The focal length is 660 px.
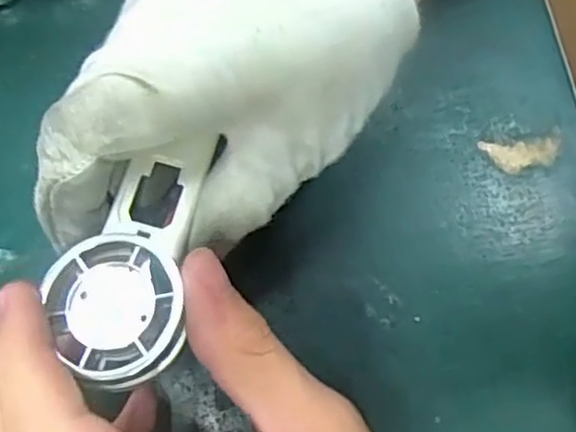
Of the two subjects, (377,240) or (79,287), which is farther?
(377,240)

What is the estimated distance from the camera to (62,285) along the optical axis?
176mm

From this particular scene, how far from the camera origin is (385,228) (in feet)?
0.858

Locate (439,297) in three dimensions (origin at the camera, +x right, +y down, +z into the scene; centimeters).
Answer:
(5.9, 3.1, 25.7)

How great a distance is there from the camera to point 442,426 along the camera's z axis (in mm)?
243

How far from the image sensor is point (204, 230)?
194mm

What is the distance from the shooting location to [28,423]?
14.5 cm

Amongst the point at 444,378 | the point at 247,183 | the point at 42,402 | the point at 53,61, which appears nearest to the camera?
the point at 42,402

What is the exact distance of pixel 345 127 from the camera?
199mm

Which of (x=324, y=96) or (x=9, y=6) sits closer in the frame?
(x=324, y=96)

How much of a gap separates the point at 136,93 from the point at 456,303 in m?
0.153

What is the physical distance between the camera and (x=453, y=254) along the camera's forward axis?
0.262 metres

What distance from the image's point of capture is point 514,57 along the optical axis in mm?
288

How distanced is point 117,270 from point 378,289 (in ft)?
0.374

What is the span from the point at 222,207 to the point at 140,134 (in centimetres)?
3.6

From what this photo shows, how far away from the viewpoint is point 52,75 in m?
0.279

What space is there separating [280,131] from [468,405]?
131 millimetres

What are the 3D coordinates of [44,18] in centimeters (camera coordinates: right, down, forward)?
(-10.7, -8.7, 28.4)

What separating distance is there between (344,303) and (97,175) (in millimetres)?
118

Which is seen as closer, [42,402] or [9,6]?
[42,402]

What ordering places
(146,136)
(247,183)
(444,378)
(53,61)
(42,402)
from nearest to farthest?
1. (42,402)
2. (146,136)
3. (247,183)
4. (444,378)
5. (53,61)

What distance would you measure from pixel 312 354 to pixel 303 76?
11.3cm

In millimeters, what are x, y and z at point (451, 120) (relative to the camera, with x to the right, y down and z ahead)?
(70, -41, 277)
